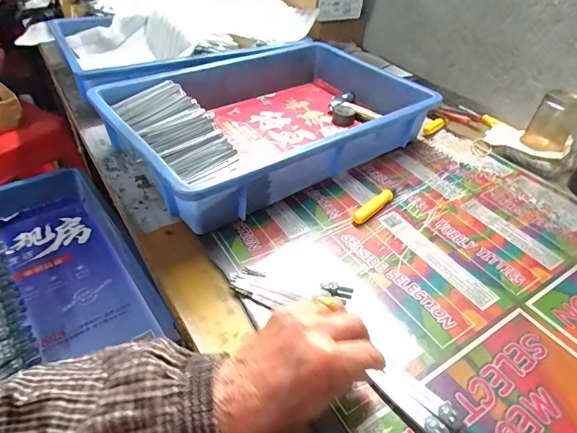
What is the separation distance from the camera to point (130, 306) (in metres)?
0.54

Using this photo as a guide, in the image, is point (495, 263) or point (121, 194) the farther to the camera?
point (121, 194)

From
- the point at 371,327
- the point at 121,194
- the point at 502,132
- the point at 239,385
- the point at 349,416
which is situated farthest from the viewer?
the point at 502,132

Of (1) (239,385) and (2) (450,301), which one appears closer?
(1) (239,385)

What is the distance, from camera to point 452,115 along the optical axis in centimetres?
63.4

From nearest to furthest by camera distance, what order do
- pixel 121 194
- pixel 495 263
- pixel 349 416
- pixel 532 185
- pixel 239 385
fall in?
pixel 239 385
pixel 349 416
pixel 495 263
pixel 121 194
pixel 532 185

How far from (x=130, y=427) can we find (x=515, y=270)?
403 mm

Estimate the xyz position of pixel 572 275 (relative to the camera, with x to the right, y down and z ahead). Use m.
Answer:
(0.316, 0.065, 0.422)

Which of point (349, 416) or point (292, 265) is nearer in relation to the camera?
point (349, 416)

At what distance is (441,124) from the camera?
64.8cm

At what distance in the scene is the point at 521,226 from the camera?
1.574ft

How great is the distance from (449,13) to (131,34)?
619 mm

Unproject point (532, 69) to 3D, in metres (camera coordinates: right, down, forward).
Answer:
(0.385, -0.231, 0.598)

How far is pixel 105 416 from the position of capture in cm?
23.1

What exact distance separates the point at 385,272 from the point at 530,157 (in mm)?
336

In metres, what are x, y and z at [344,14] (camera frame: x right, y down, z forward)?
(0.113, -0.411, 0.772)

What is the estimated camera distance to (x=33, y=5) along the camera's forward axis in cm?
101.5

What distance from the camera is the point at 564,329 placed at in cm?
36.7

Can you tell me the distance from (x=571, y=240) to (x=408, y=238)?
0.20 meters

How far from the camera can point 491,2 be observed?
24.10 inches

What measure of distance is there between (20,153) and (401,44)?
2.928ft

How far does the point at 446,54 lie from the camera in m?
0.70

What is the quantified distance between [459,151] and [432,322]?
1.109 ft
